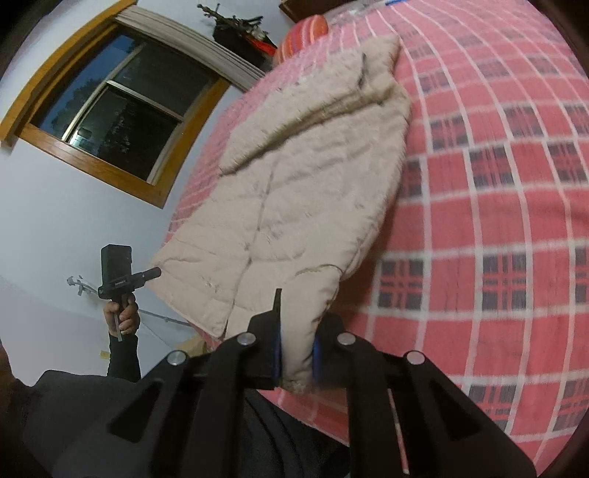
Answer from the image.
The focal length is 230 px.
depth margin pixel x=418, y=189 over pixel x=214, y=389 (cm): 14.1
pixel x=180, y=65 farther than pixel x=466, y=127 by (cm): 135.8
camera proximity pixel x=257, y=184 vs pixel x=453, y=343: pixel x=453, y=343
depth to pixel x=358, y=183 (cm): 20.5
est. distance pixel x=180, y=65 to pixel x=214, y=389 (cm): 260.2
